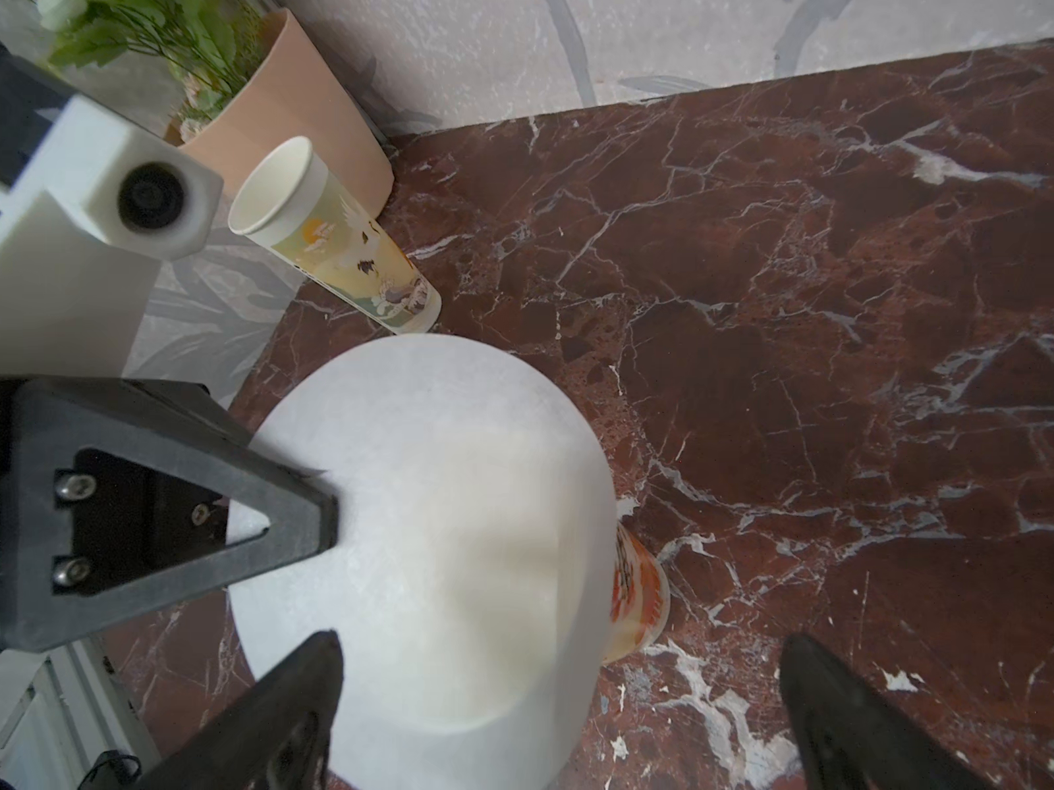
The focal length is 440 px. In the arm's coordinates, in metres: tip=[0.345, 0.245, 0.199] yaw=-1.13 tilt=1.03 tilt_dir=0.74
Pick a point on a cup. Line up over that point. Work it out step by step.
Cup: pixel (296, 212)
Where the gripper would land: (611, 653)
Offset right in the image ≈ -0.227 m
Offset up in the image ≈ 0.266 m
Image right, in the arm's axes = (cos(yaw), sin(yaw)) = (cos(-1.13), sin(-1.13)) = (0.427, -0.904)
Image up, in the arm's axes = (-sin(yaw), cos(yaw)) = (0.904, 0.427)
Move = offset right × image right + offset up × image up = -0.227 × (0.427, -0.904) + 0.266 × (0.904, 0.427) = (0.144, 0.319) m
New position = tip + move = (0.345, 0.245) + (0.144, 0.319) = (0.489, 0.564) m
Length of the move = √(0.144² + 0.319²) = 0.350 m
Already lined up (within 0.02 m)? 0.350 ≥ 0.02, so no
